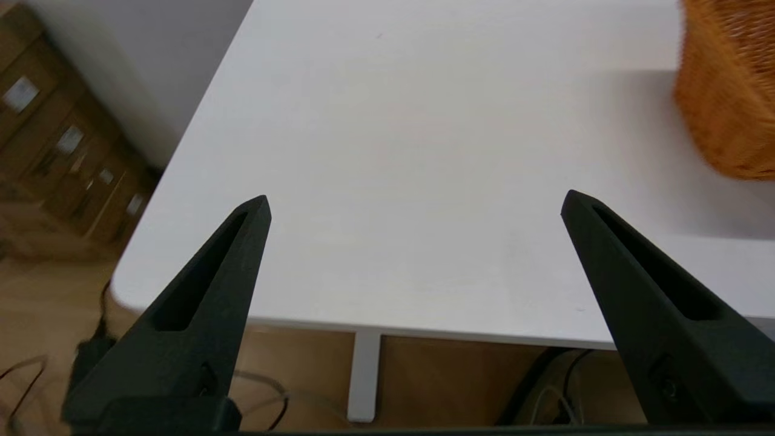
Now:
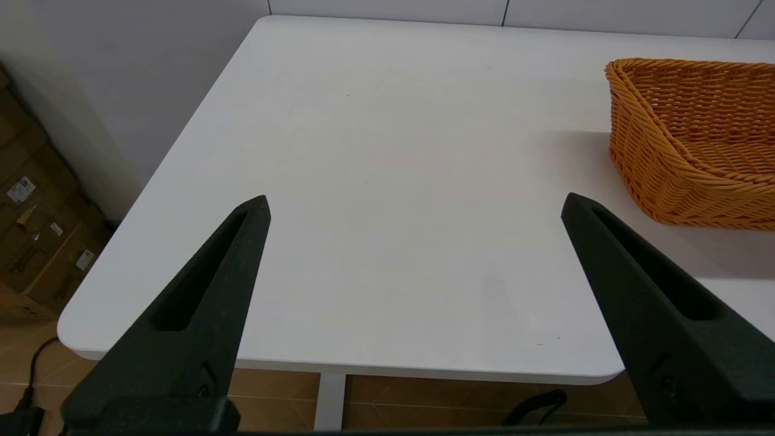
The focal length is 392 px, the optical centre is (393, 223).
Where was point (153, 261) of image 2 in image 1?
[191, 220]
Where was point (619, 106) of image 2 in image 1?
[689, 41]
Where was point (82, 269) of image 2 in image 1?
[133, 214]
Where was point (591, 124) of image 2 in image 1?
[656, 60]
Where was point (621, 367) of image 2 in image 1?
hidden
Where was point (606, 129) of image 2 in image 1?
[672, 68]
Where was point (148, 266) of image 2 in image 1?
[187, 226]
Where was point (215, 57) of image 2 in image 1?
out of view
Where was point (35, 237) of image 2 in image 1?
[88, 184]
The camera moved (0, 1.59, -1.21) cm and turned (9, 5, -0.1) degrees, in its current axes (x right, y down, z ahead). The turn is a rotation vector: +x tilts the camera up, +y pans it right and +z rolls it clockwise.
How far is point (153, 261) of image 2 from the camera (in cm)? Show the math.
Same point in image 1: (191, 220)
Lens distortion: small
Corrected for the turn = (191, 220) rotated by (-9, -5, 0.1) degrees = (143, 283)
Parallax in y = 283 - 261 = 22 px
Pixels from centre = 283 - 223 = 60 px
Depth = (focal length × move down - pixels from centre × move ahead) / parallax = (392 × 1.59 - 60 × (-1.21)) / 22 = (623.28 - (-72.6)) / 22 = 695.88 / 22 = 31.6 cm
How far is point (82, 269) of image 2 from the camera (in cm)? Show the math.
Same point in image 1: (133, 214)
Lens distortion: small
Corrected for the turn = (133, 214) rotated by (-9, -5, 0.1) degrees = (78, 277)
Parallax in y = 277 - 269 = 8 px, too small to triangulate
Depth by eye ≈ 106.1 cm
